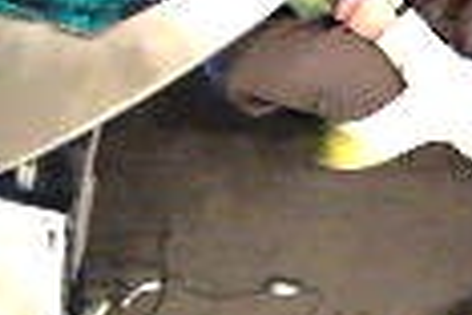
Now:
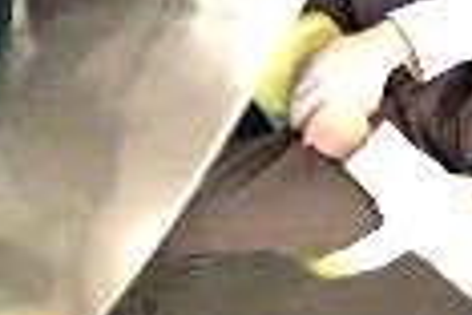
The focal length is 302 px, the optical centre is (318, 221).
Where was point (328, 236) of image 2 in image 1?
[362, 98]
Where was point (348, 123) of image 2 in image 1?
[379, 13]
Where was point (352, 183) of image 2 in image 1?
[381, 55]
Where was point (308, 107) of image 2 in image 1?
[346, 0]
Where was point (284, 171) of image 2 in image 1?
[325, 43]
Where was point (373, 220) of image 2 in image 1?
[397, 86]
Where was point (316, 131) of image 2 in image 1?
[353, 17]
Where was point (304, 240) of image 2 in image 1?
[343, 100]
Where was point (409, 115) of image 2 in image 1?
[421, 18]
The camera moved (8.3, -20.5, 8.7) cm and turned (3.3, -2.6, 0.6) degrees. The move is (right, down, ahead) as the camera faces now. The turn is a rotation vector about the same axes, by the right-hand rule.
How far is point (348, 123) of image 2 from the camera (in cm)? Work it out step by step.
In image 1: (379, 13)
Lens distortion: too large to triangulate
Depth by eye ≈ 37.6 cm
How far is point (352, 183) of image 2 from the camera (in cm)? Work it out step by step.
In image 1: (381, 55)
Lens distortion: too large to triangulate
Depth by eye ≈ 40.6 cm
